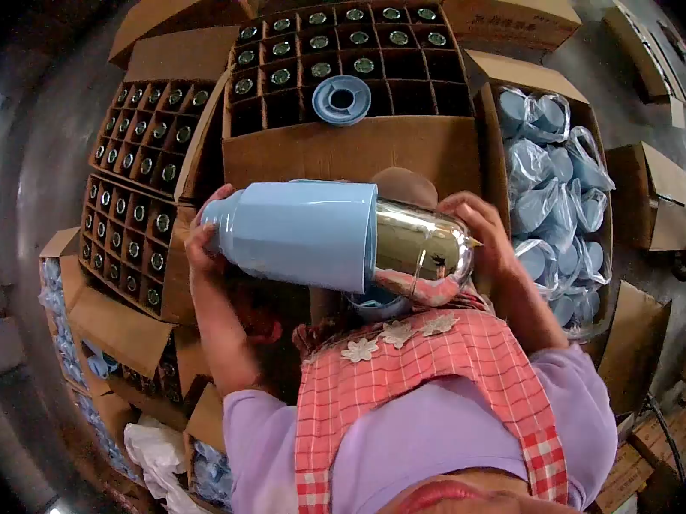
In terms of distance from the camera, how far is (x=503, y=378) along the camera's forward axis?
0.187m

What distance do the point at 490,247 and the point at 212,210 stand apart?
13.96 inches

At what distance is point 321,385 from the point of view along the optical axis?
0.255 m

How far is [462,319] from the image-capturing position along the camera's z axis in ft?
0.885

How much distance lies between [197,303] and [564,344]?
534 millimetres

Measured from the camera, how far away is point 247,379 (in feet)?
1.124

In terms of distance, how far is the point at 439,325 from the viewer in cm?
27.3

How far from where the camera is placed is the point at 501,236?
0.284m

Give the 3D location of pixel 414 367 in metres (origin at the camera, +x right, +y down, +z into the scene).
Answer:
(0.071, 0.110, 0.242)

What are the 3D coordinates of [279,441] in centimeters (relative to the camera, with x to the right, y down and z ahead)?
(-6.3, 18.0, 20.9)

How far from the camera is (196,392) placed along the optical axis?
0.705 meters

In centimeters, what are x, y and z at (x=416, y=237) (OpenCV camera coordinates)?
(7.2, -1.9, 25.6)

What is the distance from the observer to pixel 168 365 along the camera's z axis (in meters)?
0.680

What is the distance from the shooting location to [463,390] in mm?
199
